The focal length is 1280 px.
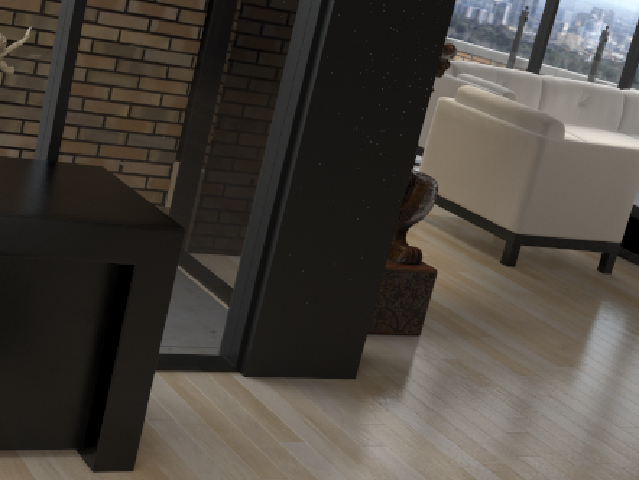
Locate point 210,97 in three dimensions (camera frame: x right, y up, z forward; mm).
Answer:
(-365, 473, 4255)

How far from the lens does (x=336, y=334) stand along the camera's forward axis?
4.73m

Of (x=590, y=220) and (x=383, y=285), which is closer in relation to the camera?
(x=383, y=285)

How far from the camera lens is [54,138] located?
156 inches

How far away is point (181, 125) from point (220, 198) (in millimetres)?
317

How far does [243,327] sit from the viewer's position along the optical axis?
180 inches

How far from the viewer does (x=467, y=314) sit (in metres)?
6.11

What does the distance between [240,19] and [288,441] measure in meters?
1.39

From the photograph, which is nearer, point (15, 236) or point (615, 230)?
point (15, 236)

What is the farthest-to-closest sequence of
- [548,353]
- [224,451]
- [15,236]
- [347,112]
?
[548,353] → [347,112] → [224,451] → [15,236]

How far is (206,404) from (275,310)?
479 millimetres

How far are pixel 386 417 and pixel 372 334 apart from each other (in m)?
0.93

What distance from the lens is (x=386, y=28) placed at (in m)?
4.40

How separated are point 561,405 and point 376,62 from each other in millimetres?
1640

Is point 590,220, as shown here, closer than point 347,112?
No

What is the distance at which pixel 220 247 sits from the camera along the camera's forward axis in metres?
4.47

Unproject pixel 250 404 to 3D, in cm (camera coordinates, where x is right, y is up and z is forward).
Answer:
(-24, -56, 435)

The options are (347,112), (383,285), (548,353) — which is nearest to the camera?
(347,112)

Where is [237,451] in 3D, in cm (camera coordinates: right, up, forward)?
(-25, -66, 394)

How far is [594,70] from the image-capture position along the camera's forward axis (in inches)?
412

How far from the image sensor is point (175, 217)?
14.2ft

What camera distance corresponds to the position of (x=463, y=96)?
7770 mm

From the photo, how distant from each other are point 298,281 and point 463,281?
7.53 feet
